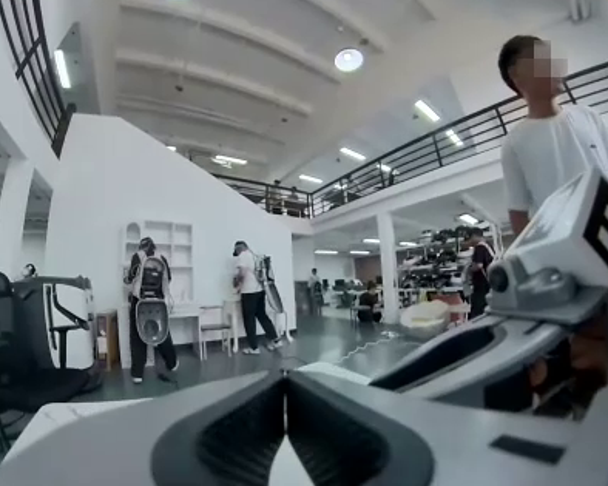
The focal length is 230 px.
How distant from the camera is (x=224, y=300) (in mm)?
3191

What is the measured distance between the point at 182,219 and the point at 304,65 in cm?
436.0

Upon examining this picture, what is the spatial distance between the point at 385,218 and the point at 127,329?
463.7 centimetres

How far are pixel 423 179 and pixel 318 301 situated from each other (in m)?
4.101

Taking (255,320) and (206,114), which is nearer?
(255,320)

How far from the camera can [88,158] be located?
2.326m

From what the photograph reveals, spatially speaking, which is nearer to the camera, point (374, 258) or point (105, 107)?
point (105, 107)

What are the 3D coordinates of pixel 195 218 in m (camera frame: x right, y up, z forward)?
(-1.563, 0.371, 3.153)

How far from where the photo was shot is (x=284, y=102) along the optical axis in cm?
538.7

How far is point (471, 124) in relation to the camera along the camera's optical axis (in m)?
3.489

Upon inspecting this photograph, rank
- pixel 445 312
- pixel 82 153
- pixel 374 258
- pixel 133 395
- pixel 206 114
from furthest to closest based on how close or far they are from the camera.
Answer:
pixel 374 258, pixel 206 114, pixel 445 312, pixel 82 153, pixel 133 395

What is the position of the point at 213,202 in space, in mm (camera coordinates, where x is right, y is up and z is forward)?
(-1373, 628, 3395)

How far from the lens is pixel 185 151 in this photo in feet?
21.057

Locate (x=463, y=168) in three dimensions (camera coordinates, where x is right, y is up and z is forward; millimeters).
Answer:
(2582, 1214, 3353)

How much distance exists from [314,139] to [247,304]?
507.6 cm

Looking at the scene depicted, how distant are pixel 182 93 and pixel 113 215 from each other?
3942 millimetres

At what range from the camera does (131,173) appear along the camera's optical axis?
105.27 inches

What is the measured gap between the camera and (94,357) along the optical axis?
1.701 meters

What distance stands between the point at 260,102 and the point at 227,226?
3836 mm

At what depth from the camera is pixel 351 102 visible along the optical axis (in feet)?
16.998

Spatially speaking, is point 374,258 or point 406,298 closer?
point 406,298

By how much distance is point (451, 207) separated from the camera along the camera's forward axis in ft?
14.706

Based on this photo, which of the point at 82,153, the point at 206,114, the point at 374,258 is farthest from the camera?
the point at 374,258
